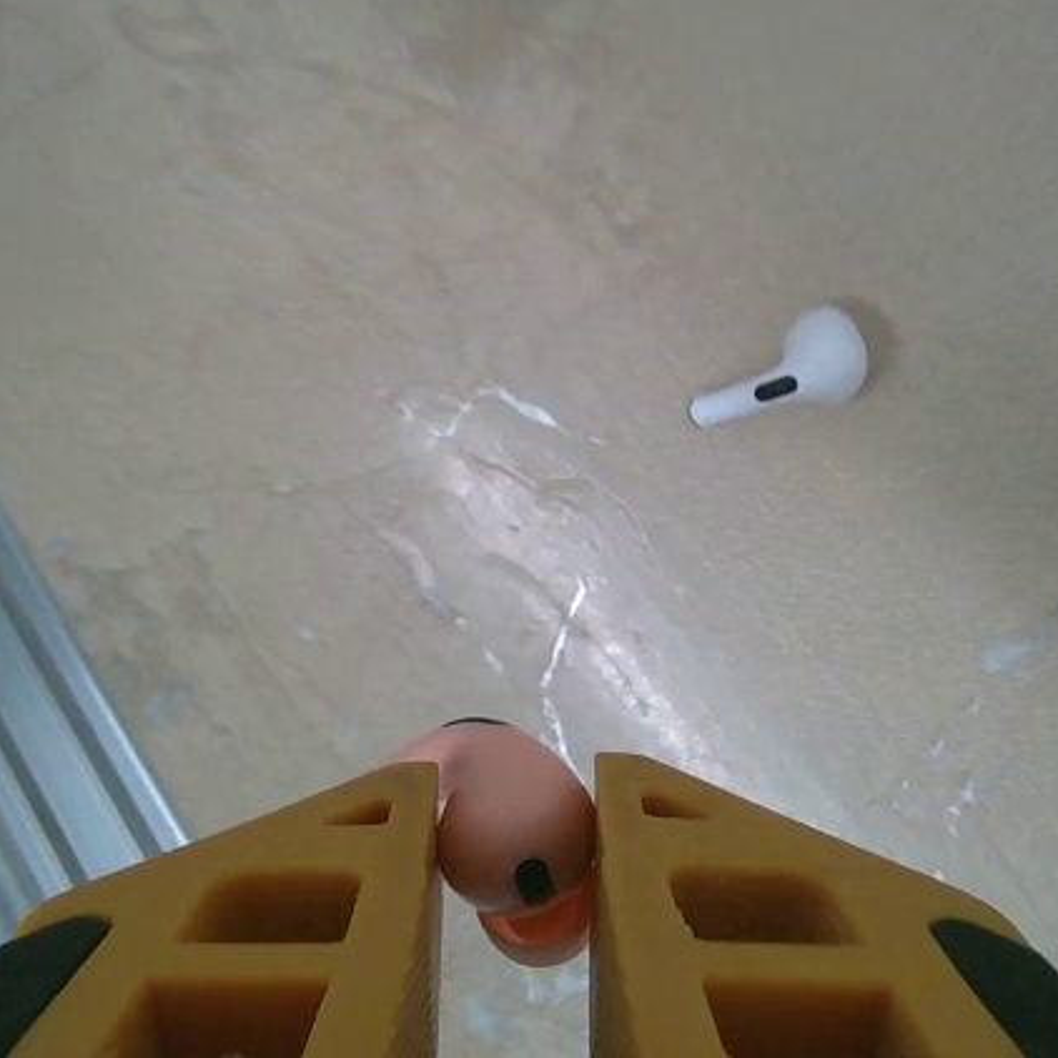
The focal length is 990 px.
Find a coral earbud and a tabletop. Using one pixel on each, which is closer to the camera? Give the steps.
Coral earbud: pixel (482, 788), depth ≈ 8.6 cm
Tabletop: pixel (216, 231), depth ≈ 24.6 cm
Comparison: 8.6 < 24.6
Closer to the camera: coral earbud
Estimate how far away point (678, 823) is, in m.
0.077
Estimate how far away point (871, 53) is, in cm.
17.2
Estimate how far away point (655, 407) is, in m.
0.191
